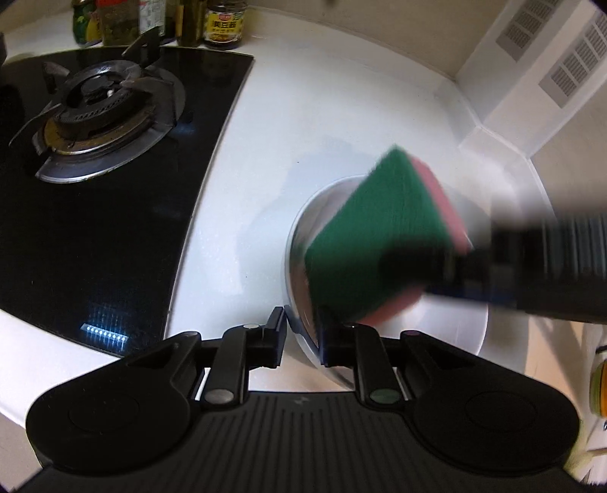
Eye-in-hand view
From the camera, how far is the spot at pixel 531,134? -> 34.7 cm.
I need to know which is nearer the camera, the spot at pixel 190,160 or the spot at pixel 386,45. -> The spot at pixel 190,160.
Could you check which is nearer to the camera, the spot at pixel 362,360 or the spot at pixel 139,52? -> The spot at pixel 362,360.
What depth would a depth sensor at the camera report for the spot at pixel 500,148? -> 38.4 cm.
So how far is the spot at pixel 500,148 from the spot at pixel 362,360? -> 49.1 cm.
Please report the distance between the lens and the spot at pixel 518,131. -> 35.1 cm.
